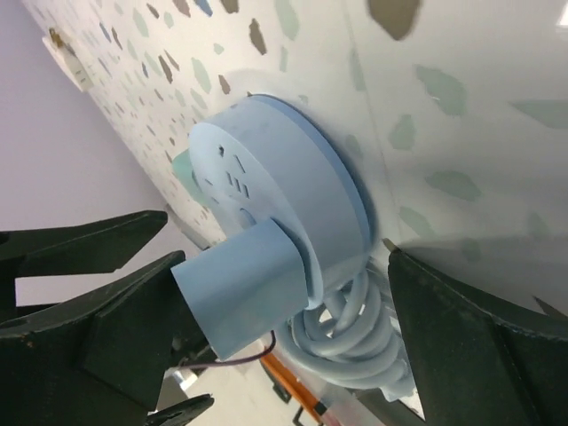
**Question:** What's the length of the vector from point 13,171 to point 107,95? I need it in centimetres. Digits only.
**Answer:** 28.2

**Question:** Camera-to-point 418,86 range? I need it in centimetres. Digits only.
**Answer:** 8.8

**Question:** For this image, determine the depth of point 13,171. I need it in centimetres. Digits only.
**Answer:** 57.1

**Question:** What's the range from the camera to point 95,43? I need it in centimetres. Digits only.
**Answer:** 31.3

**Question:** Is point 107,95 less than 20 centimetres away from where the picture was taken?
**Answer:** Nope

**Question:** what is distance of point 410,347 to the camera
I need it in centimetres. Digits only.
**Answer:** 12.5

**Question:** Length of the straight line joining point 95,43 and point 477,318? I need it in centimetres. Digits only.
**Answer:** 36.9

